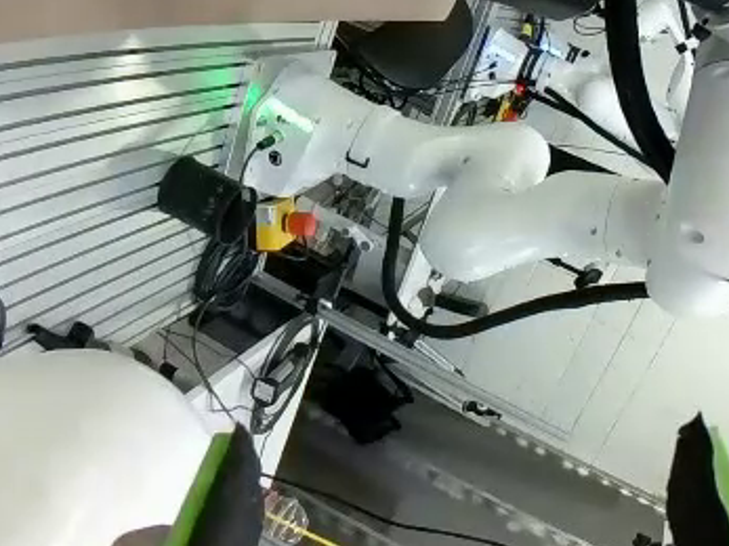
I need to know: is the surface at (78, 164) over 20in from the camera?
yes
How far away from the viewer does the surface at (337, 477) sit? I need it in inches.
It's roughly 143.8in from the lens.
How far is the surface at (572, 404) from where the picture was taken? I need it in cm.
Looks like 397.4cm.
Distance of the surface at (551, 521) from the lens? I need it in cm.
Estimated at 364.1cm.
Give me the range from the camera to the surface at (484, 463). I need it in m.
3.913m from the camera.
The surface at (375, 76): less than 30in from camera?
no
